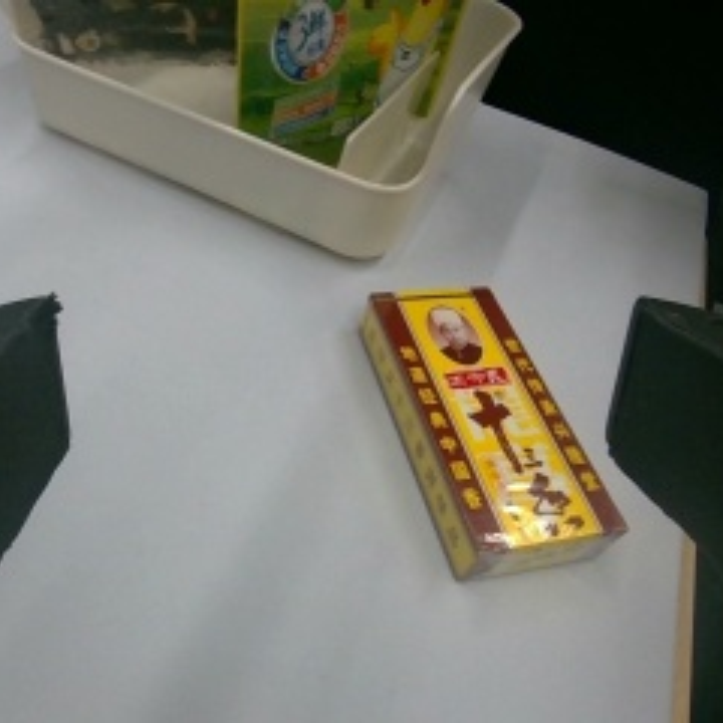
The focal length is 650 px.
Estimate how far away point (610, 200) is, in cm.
41.0
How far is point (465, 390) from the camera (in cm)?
25.1
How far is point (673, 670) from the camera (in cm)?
21.5
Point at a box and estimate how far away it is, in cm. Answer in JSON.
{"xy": [525, 516], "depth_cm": 21.8}
